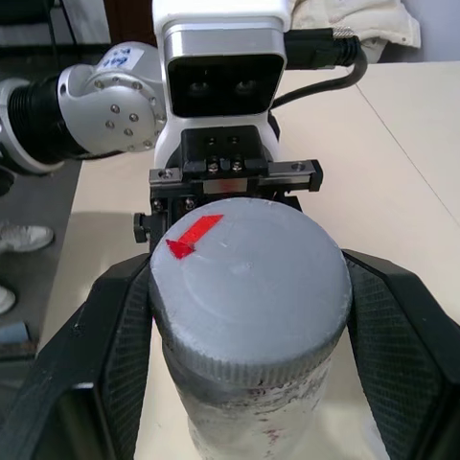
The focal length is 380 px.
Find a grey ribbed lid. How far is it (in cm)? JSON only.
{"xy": [252, 309], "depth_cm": 8.0}
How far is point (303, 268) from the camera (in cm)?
8.8
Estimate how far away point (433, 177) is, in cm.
42.9
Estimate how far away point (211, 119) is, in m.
0.165
